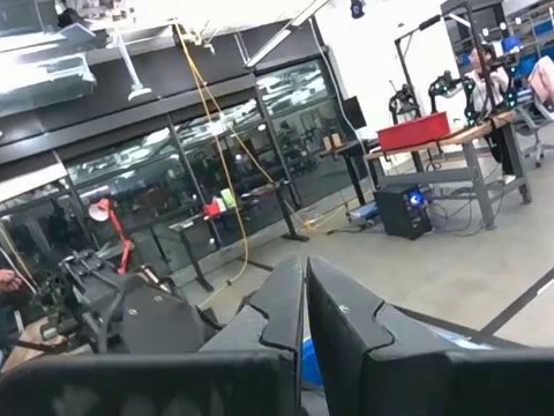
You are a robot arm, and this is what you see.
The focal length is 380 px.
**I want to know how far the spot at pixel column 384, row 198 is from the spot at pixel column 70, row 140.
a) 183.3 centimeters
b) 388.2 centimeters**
b) 388.2 centimeters

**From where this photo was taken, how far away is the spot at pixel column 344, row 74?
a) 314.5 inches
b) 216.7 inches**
b) 216.7 inches

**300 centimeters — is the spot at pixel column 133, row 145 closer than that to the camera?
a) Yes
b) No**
b) No

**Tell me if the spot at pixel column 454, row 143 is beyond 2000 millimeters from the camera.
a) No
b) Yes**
b) Yes

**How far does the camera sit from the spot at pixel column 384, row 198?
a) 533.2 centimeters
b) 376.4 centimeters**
b) 376.4 centimeters

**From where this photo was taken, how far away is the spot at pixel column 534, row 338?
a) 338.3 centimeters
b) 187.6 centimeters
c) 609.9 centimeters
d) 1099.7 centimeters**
b) 187.6 centimeters

